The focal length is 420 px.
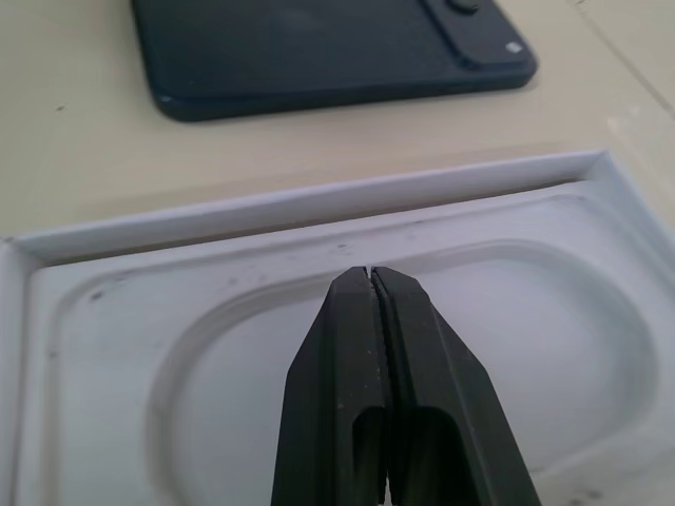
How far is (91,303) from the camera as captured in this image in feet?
0.305

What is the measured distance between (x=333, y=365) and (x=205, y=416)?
1.64 inches

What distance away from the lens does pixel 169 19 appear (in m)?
0.152

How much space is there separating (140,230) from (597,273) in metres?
0.128

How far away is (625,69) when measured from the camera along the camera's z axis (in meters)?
0.208

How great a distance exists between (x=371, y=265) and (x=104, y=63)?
0.119 metres

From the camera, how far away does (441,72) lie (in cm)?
16.7

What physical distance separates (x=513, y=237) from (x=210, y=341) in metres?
0.089

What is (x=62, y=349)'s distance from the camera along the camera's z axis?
8.8cm

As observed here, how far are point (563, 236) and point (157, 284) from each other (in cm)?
11.6

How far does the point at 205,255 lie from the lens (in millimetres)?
104

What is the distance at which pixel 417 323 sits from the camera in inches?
2.78

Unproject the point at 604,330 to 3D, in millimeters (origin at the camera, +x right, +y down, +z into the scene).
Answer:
(78, 22, 118)

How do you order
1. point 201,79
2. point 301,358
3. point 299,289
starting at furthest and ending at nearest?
point 201,79 → point 299,289 → point 301,358

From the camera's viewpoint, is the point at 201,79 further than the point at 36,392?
Yes

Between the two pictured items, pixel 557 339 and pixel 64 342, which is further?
pixel 557 339

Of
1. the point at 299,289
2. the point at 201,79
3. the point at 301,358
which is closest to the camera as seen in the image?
the point at 301,358

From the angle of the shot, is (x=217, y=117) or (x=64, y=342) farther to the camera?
(x=217, y=117)

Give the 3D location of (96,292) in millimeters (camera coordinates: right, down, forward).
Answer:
(-54, 9, 94)

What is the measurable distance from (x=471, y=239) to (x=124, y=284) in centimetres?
9.2

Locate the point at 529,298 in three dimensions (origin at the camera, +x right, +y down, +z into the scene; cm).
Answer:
(5.8, 1.3, 12.0)

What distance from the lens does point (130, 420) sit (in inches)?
3.31

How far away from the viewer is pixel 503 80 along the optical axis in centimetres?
17.6
